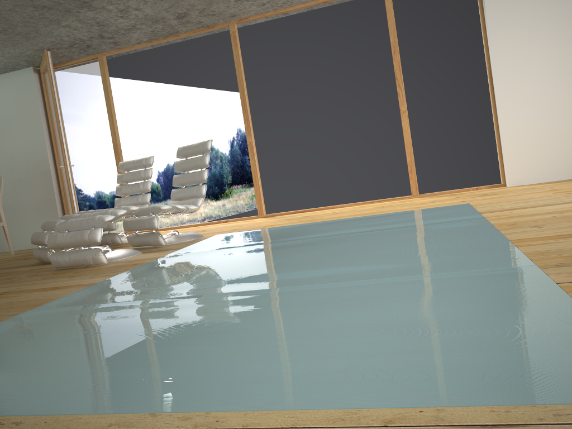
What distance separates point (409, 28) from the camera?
5.58 meters

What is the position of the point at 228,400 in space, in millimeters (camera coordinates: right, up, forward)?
(-133, -466, 1148)

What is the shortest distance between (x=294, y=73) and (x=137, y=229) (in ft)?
8.73

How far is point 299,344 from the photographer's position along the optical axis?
1453 mm

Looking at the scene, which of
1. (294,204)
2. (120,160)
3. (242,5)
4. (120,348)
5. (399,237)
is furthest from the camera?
(120,160)

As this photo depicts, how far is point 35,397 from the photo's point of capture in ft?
4.42

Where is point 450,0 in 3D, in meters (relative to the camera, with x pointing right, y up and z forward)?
(1.81, 2.19, 5.44)

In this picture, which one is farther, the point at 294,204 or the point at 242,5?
the point at 294,204

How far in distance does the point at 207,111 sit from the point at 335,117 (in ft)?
5.37

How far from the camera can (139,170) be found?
6.59 metres

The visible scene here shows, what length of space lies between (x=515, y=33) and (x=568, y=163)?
1.47 m

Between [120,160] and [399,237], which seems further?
[120,160]

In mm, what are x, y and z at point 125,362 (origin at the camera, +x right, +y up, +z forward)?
(-496, -502, 1529)

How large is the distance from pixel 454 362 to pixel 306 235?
8.93ft

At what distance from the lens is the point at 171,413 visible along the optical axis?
1131mm

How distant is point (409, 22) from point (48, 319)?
484cm

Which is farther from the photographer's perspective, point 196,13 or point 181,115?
point 181,115

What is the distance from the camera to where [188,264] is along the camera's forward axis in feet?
10.9

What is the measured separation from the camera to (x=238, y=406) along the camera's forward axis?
1.11 m

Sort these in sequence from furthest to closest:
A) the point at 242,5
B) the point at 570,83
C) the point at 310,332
the point at 242,5, the point at 570,83, the point at 310,332

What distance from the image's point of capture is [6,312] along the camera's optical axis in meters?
2.61

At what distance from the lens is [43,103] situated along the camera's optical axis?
6816 mm

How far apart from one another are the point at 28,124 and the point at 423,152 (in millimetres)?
5262
